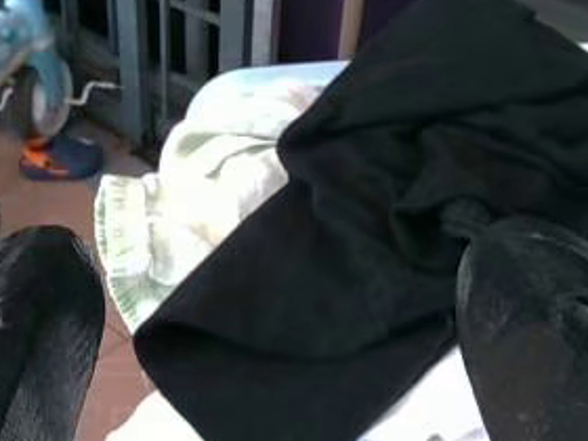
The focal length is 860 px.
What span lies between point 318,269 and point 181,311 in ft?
0.140

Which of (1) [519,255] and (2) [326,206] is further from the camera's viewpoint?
(2) [326,206]

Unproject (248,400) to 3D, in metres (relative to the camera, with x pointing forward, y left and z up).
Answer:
(0.239, 0.013, -0.050)

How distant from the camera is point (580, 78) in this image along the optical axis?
0.963 feet

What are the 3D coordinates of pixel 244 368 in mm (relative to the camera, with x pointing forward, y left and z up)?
(244, 14, -42)

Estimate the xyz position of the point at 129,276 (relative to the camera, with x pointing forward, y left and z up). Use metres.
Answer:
(0.312, 0.061, -0.021)

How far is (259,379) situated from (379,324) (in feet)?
0.123

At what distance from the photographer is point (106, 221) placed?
32.0 cm

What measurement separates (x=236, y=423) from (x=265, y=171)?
0.128 m

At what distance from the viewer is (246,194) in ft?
1.096

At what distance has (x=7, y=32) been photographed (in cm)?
125.8

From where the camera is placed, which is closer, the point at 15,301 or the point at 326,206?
the point at 15,301

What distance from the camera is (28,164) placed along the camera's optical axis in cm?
133.8

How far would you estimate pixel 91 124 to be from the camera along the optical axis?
1.471 meters

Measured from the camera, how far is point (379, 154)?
0.281 m

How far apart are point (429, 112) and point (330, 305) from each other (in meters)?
0.079

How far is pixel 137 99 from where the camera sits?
1.383 m

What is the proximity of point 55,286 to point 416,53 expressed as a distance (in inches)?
9.71

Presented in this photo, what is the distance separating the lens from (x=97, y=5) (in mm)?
1402

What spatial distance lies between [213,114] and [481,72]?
13.8cm
